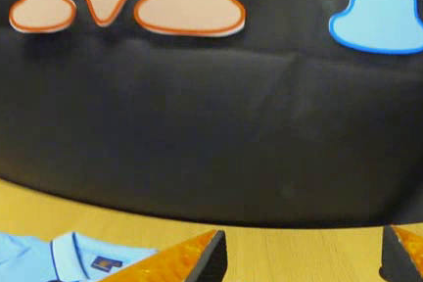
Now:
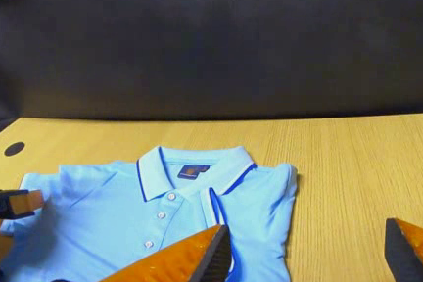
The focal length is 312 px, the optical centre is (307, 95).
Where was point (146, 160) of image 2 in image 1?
[60, 242]
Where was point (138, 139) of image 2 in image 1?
[54, 217]
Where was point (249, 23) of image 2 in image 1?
[172, 129]
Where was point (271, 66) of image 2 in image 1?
[190, 173]
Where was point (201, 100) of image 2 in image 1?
[117, 192]
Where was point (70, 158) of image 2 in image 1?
out of view
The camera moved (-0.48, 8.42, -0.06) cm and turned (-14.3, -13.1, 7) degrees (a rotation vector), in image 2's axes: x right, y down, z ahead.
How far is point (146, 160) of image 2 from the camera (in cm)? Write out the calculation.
Match in image 1: (60, 242)
Lens distortion: too large to triangulate
Depth ≈ 40.6 cm
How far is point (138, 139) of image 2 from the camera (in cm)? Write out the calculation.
Match in image 1: (54, 217)
Lens distortion: too large to triangulate
Depth ≈ 48.6 cm
